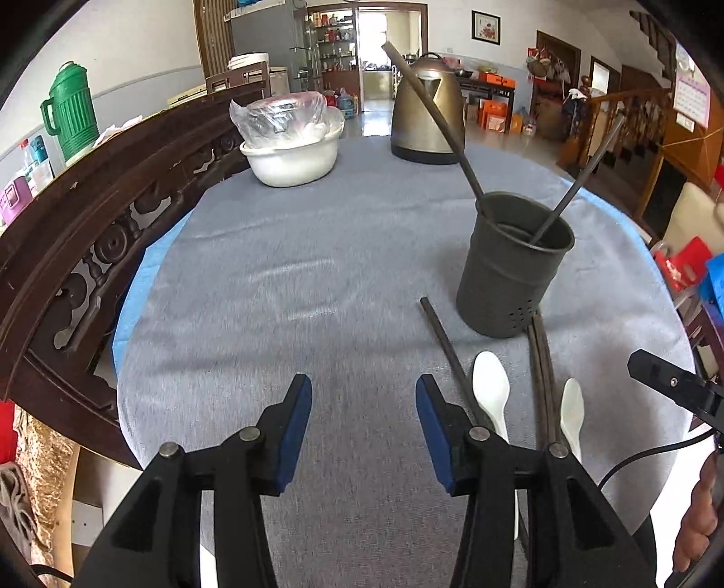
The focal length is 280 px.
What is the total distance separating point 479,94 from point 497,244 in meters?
4.278

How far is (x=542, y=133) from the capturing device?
3.025 m

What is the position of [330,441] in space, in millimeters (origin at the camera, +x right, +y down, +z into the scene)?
(-20, 88, 171)

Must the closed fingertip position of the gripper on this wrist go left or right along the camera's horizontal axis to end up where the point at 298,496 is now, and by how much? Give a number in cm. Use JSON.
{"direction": "left", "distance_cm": 4.0}

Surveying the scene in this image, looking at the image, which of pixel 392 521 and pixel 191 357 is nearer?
pixel 392 521

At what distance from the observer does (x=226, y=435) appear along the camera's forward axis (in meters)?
0.172

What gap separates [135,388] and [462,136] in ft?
2.080

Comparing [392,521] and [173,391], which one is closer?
[392,521]

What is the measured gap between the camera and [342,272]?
275 millimetres

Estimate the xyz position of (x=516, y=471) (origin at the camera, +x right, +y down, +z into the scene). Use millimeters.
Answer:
(46, 48, 62)

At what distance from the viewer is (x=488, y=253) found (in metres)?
0.170

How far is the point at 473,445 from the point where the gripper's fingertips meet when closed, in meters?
0.069

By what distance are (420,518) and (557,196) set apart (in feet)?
1.808

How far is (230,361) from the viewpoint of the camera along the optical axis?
0.213 m

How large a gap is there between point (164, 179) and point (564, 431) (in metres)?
0.626

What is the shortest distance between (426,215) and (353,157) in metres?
0.260

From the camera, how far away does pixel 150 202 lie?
336mm

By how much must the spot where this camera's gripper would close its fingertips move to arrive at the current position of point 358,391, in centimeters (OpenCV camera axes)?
(-0.2, 2.4, 6.3)

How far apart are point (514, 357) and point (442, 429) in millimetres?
155

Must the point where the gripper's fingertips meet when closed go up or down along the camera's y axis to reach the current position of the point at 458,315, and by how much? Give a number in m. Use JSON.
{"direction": "up", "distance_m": 0.030}

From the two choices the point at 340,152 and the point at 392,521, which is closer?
the point at 392,521

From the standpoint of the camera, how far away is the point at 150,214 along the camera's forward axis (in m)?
0.341

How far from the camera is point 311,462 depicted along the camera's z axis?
16.2 centimetres

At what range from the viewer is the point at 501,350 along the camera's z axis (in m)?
0.206

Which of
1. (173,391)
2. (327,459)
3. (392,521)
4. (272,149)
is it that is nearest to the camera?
(392,521)

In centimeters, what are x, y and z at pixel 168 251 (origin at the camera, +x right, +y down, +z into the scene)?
(-27.6, -8.4, 32.2)

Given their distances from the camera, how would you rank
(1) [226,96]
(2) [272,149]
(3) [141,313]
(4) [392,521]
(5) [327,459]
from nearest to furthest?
(4) [392,521], (5) [327,459], (3) [141,313], (2) [272,149], (1) [226,96]
